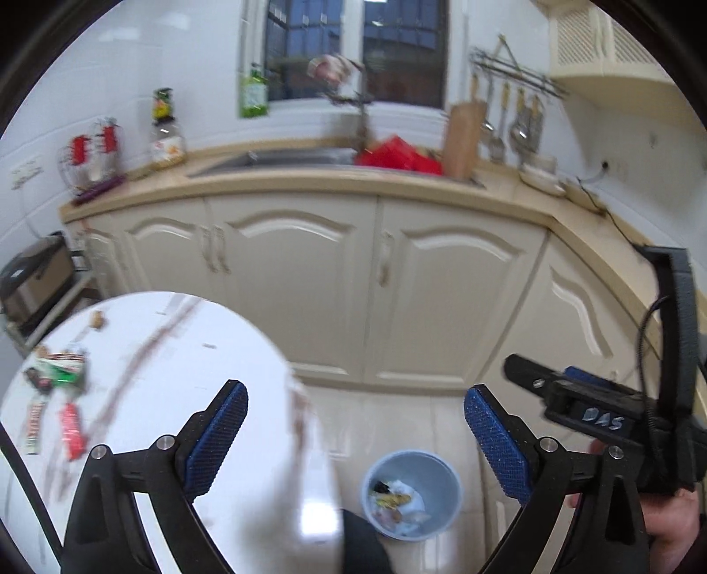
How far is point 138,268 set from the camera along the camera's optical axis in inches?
28.91

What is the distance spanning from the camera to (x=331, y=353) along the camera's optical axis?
918 millimetres

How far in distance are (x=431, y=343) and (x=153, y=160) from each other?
4.238 feet

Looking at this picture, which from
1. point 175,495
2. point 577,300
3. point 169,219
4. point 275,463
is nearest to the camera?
point 175,495

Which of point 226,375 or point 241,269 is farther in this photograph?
point 241,269

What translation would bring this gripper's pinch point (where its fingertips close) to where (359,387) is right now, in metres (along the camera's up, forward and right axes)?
(-0.230, 0.901, 0.008)

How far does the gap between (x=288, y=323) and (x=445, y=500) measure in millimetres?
680

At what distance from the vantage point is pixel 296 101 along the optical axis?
2.991 ft

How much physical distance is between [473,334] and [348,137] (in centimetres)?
84.7

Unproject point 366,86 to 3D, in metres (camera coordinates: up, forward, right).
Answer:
(0.752, 0.734, 0.030)

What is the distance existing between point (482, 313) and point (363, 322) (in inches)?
13.55

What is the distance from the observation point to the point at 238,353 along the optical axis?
0.958 feet

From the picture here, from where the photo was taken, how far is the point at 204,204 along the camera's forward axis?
608mm

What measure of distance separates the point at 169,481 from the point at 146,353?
0.307 metres

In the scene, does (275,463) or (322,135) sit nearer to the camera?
(275,463)

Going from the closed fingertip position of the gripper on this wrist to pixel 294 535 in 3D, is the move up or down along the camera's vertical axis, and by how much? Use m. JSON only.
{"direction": "down", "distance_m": 0.122}

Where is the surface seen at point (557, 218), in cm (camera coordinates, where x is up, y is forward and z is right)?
(21.9, 51.6, 45.7)

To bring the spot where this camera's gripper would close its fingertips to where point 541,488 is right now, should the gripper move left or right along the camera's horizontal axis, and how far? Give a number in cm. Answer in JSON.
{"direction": "right", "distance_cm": 4.5}

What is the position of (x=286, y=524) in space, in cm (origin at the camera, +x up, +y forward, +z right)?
(-15.1, 16.4, -5.0)

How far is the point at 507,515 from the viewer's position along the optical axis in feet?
2.004

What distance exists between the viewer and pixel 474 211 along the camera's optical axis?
58.7cm

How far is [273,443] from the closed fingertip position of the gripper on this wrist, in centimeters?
13.1

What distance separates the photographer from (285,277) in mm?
740

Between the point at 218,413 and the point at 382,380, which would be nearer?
the point at 218,413

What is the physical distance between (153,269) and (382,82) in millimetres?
1059

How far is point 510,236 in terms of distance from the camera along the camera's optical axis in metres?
0.614

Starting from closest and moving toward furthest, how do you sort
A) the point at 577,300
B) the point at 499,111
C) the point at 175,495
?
1. the point at 175,495
2. the point at 577,300
3. the point at 499,111
